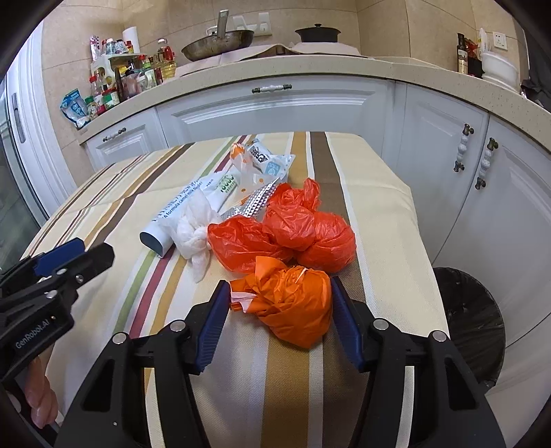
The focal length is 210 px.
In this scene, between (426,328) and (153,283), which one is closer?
(426,328)

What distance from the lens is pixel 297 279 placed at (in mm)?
104

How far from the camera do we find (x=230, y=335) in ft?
0.38

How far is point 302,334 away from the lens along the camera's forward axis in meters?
0.10

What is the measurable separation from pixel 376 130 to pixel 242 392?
0.78 m

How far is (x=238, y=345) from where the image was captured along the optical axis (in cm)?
11.1

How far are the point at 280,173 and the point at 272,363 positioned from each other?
170mm

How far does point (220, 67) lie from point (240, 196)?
50.5 centimetres

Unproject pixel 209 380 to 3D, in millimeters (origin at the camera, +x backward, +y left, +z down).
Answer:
(-95, 40, 85)

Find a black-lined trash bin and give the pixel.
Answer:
(471, 320)

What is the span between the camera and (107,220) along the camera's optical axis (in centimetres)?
23.4

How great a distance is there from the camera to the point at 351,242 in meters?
0.12

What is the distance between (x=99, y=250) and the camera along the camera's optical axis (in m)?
0.10

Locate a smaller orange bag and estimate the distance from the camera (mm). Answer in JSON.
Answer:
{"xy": [289, 303], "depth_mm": 98}

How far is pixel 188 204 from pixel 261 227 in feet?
0.23

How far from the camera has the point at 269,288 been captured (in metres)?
0.10

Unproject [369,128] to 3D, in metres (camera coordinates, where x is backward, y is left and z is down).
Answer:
(-0.617, -0.312, -0.355)

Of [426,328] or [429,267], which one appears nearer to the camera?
[426,328]

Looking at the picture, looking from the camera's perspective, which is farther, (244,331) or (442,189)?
(442,189)
